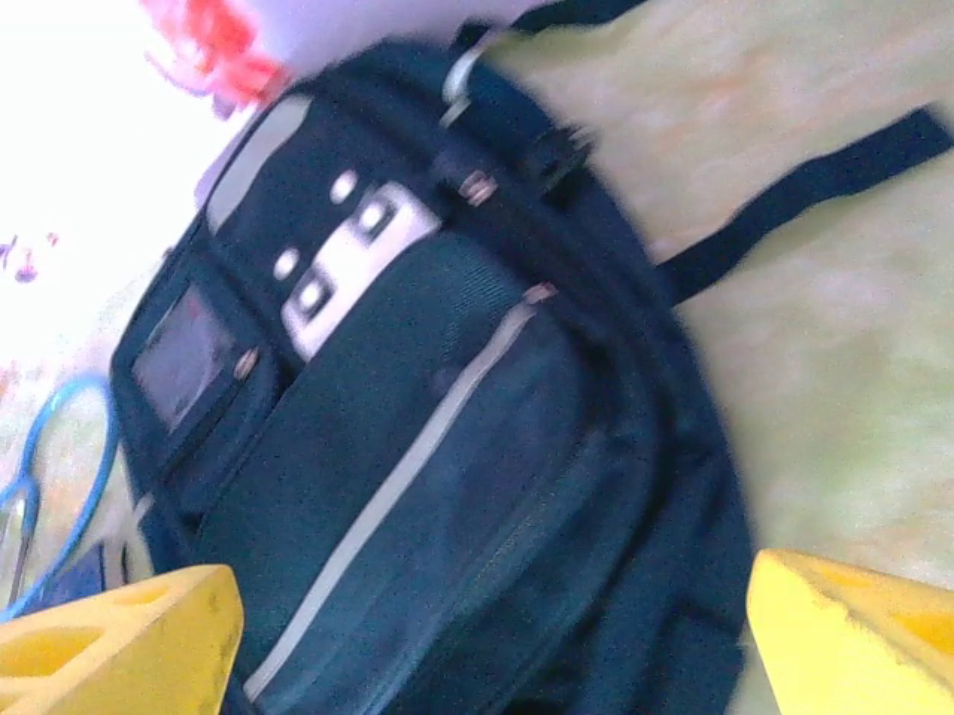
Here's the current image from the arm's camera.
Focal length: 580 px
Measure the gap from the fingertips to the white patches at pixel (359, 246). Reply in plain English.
Roughly 10.5 inches.
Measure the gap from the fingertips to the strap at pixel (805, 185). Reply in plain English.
Roughly 10.1 inches.
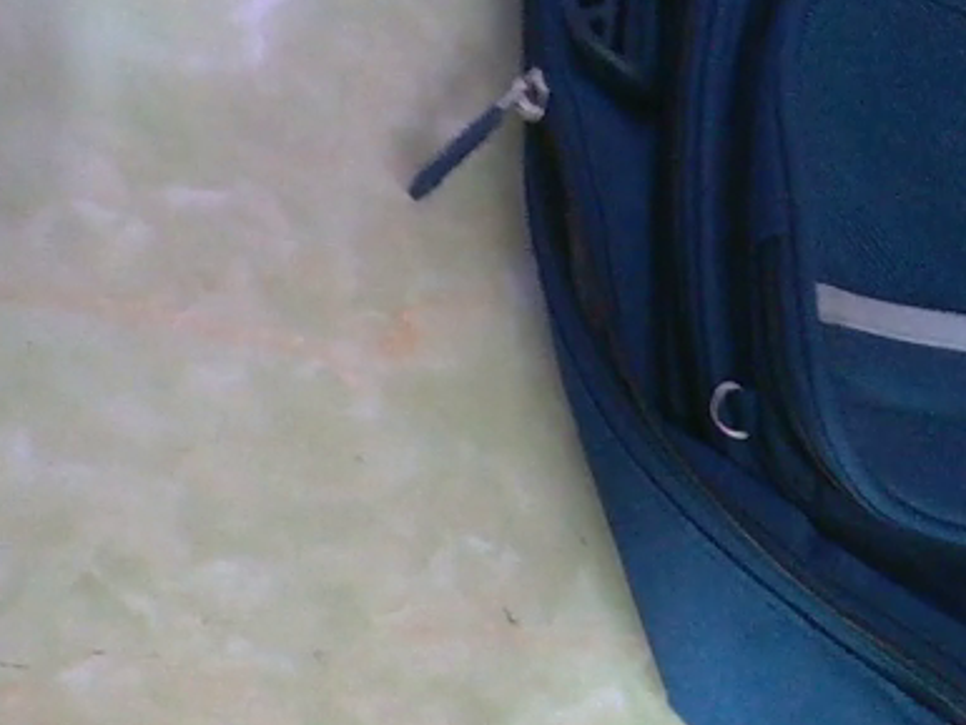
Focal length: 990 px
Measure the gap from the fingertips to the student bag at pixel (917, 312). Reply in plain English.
Roughly 8.1 inches.
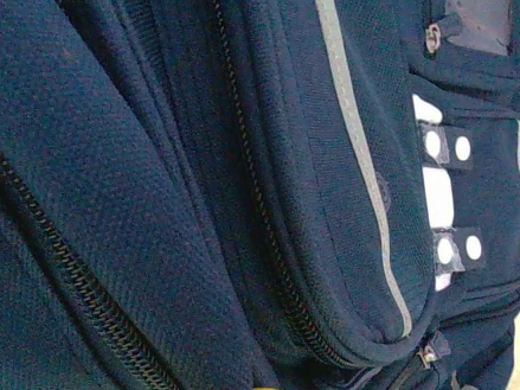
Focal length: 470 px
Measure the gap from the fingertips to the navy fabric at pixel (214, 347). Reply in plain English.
Roughly 0.8 inches.
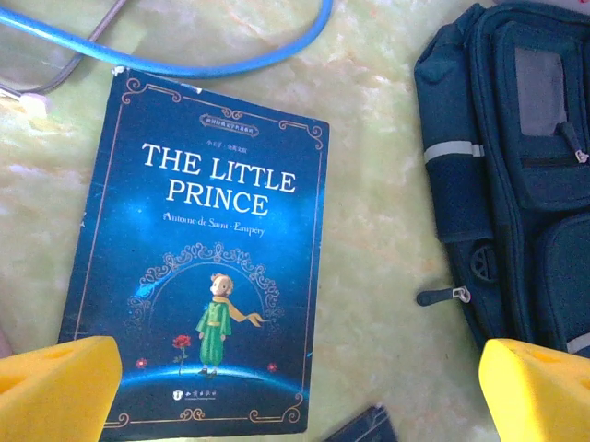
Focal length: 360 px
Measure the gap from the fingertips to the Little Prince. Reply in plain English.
Roughly 5.4 inches.
